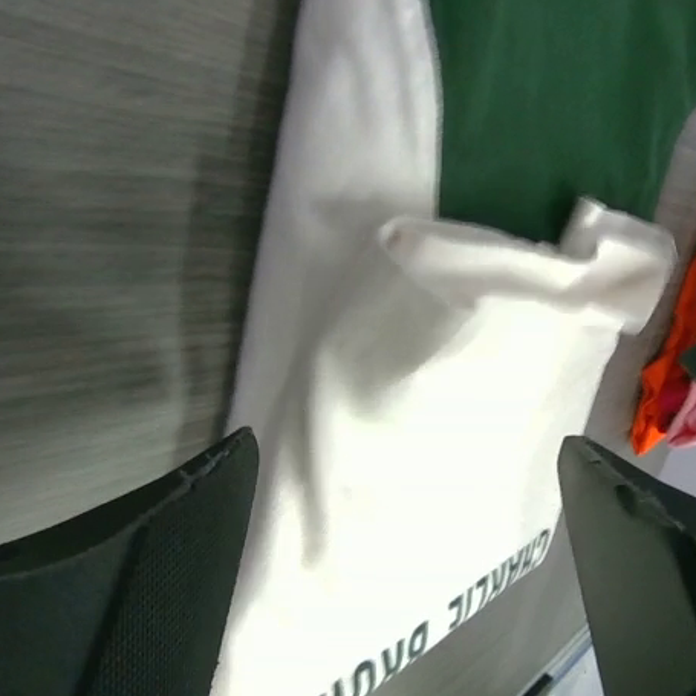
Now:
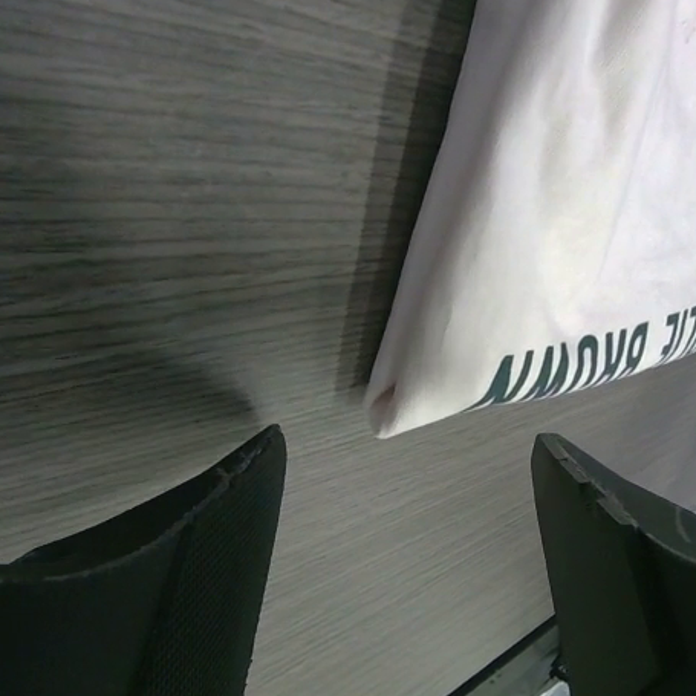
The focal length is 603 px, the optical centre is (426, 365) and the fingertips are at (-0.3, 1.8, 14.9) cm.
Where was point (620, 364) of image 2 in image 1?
[402, 662]
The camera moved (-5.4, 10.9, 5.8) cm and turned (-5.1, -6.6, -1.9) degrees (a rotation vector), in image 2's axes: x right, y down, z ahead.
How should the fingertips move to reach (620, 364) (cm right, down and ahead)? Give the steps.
Match in image 1: (402, 662)
Lens distortion: small
Corrected for the turn = (402, 662) rotated by (5.1, 6.6, 1.9) degrees = (463, 598)
Disparity in y = 598 - 364 = 234 px
Pixels from centre = 598 - 365 = 233 px
Depth = (focal length × move down - pixels from centre × move ahead) / disparity = (603 × 10.9 - 233 × 5.8) / 234 = (6572.7 - 1351.4) / 234 = 5221.3 / 234 = 22.3 cm
Right of the camera = (x - centre x) × depth / focal length = (620 - 426) × 22.3 / 603 = 7.2 cm
Down from the camera = (y - centre y) × depth / focal length = (364 - 365) × 22.3 / 603 = 0.0 cm
Offset = (right, down, depth) - fingertips = (7.2, 0.0, 22.3) - (-0.3, 1.8, 14.9) = (7.5, -1.8, 7.4) cm
Between the fingers? no
